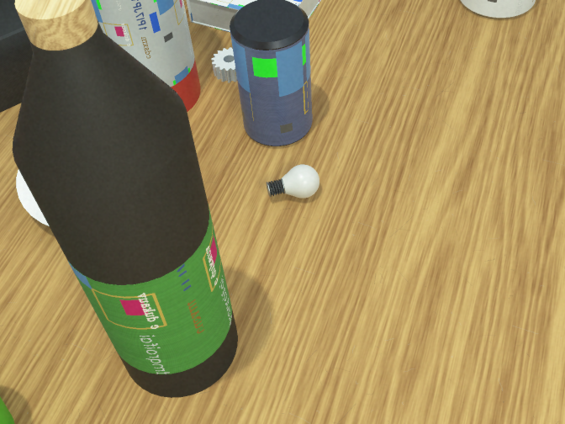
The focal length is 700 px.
### I'd like the distance from the camera to point (x=101, y=0). No need to be exact. Tell me briefly.
58 centimeters.

### Would you say the gear @ (x=224, y=66) is behind the bottle @ (x=124, y=198), depth-wise, from the camera's view? True or false?
True.

### Could you estimate how far the can @ (x=273, y=71) is from the camera? No need to be exact. Tell me briefly.
Roughly 58 centimeters.

### I want to know how far the bulb @ (x=296, y=182) is from the camera. No need to be exact. Tell me briefly.
The bulb @ (x=296, y=182) sits about 60 centimeters away.

### Guess how far point (x=60, y=345) is from the lens. No need to be exact. Tell me briefly.
55 centimeters, roughly.

